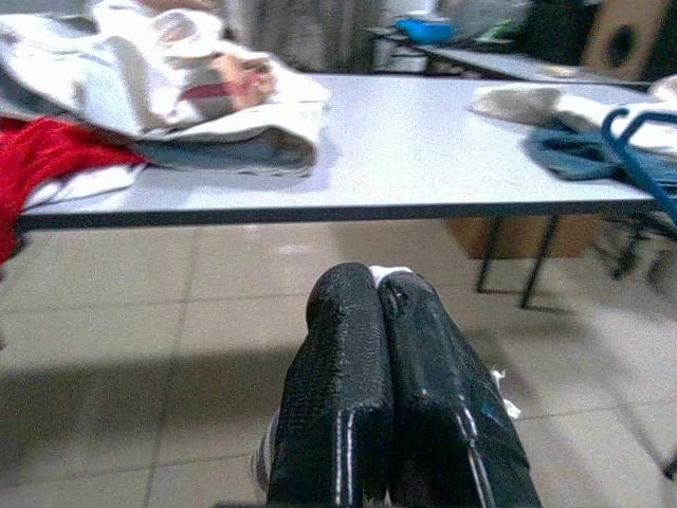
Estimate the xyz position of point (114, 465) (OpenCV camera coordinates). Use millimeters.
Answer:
(-450, 414, 851)

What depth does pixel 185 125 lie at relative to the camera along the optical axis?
37.3 cm

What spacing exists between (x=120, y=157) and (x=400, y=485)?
37.4 cm

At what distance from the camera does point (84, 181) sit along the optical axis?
0.330 meters

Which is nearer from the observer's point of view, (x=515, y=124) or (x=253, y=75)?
(x=253, y=75)

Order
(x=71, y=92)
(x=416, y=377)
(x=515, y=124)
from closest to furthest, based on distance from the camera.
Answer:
(x=416, y=377)
(x=71, y=92)
(x=515, y=124)

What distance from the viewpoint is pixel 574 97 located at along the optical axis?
0.606 meters

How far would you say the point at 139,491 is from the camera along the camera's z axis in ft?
2.675

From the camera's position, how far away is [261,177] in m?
0.387

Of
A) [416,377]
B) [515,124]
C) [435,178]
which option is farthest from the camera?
[515,124]

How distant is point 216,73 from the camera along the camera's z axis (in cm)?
39.9

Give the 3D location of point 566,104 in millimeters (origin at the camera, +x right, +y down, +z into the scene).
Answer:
(317, -215, 598)

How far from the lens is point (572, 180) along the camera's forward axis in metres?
0.466

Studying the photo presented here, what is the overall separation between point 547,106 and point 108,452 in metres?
1.023

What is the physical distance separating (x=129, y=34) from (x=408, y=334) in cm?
40.6

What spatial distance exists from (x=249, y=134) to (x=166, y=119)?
0.069m

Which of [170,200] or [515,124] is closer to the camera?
[170,200]

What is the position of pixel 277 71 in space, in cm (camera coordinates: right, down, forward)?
(-7.2, -20.9, 48.2)

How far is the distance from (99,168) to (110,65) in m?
0.081

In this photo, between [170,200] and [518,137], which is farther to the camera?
[518,137]

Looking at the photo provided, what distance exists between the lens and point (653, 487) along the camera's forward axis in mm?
875

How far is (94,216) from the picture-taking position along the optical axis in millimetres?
305
